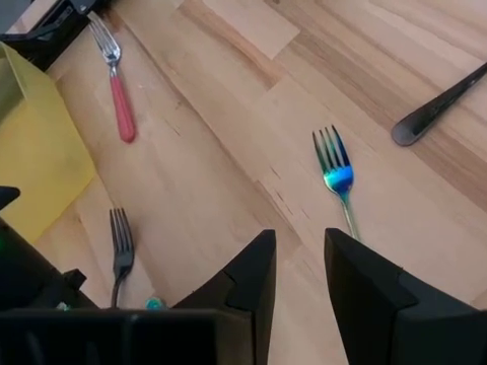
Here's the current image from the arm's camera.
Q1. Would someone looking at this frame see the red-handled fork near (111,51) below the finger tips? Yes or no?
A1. No.

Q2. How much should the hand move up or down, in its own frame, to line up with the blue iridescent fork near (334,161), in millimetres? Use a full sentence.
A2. For the arm to point straight at the blue iridescent fork near (334,161), its up/down shift in the end effector's frame is 22mm down.

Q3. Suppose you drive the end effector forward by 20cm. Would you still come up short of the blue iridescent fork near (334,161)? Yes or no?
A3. No

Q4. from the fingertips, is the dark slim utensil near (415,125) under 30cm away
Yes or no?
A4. Yes

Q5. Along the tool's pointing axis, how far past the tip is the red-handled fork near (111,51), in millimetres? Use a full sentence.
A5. Along the gripper's pointing direction, the red-handled fork near (111,51) lies ahead of the fingertips by 378mm.

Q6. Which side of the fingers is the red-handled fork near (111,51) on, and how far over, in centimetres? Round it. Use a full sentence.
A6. The lateral shift required before the jaws line up with the red-handled fork near (111,51) is 23cm left.

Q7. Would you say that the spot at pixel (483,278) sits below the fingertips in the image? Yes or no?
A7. Yes.

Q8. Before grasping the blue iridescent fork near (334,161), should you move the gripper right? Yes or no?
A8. Yes

